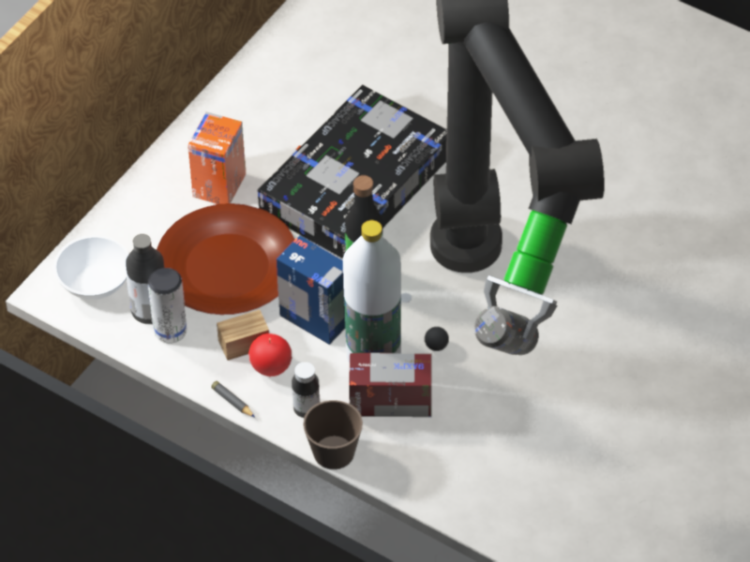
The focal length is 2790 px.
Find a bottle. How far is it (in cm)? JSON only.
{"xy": [372, 294], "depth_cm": 424.7}
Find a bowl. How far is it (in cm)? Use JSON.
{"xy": [91, 267], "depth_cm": 454.6}
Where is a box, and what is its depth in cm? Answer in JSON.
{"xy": [311, 289], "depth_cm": 436.5}
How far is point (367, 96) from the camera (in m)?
4.704
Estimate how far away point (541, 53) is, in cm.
484.2
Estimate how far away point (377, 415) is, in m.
4.353
